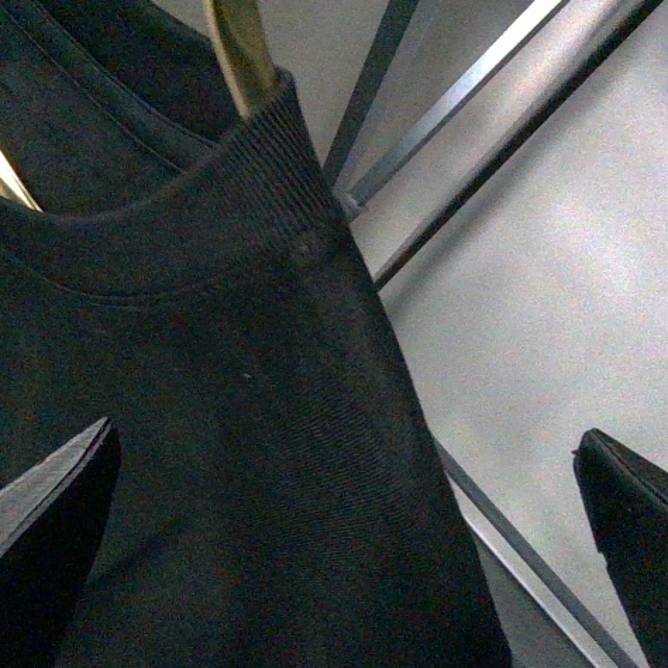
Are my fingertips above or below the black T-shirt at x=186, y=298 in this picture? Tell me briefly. In the picture, the fingertips are below the black T-shirt at x=186, y=298.
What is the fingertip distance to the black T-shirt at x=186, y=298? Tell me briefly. Distance from the claw tips to the black T-shirt at x=186, y=298 is estimated at 0.045 m.
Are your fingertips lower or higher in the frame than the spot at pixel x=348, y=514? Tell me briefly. The fingertips are higher in the frame.
